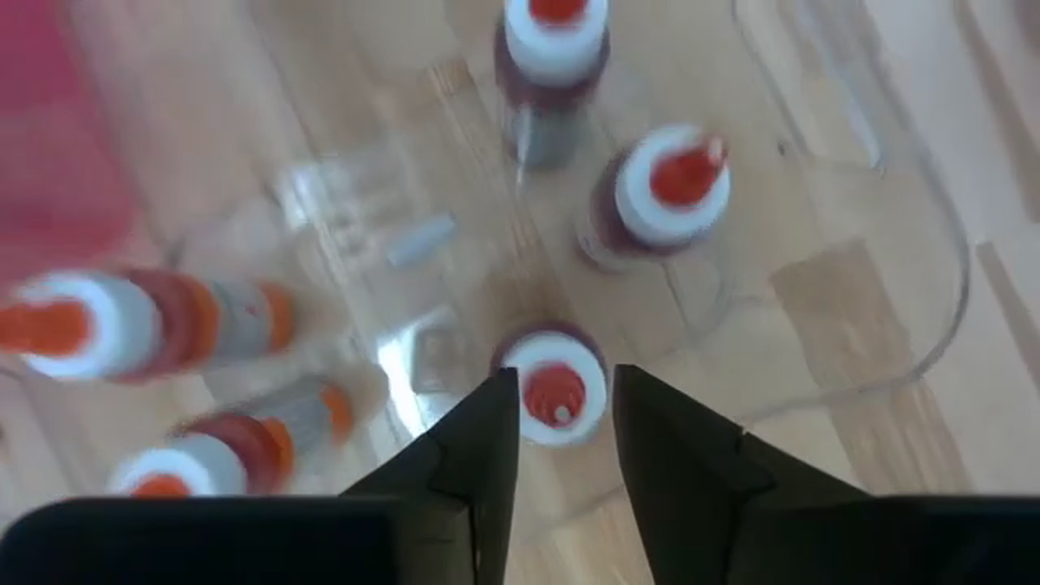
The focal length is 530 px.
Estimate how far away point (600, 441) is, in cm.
23.2
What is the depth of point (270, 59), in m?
0.24
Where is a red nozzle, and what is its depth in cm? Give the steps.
Position in the image: (688, 171)
Opposite edges: (655, 193), (725, 159)
Span in the image = √((725 − 655)² + (193 − 159)²) = 78 px
Physical span ≈ 1.8 cm
Distance = focal length × physical span / span in the image = 530 × 1.8 / 78 = 12.2 cm
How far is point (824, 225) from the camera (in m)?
0.23
